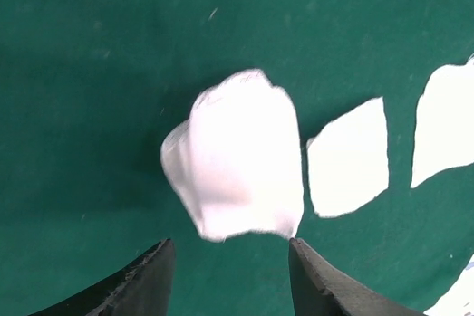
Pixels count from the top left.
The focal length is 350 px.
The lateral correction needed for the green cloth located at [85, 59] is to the left.
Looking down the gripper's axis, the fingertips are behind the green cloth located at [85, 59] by 3.6 cm.
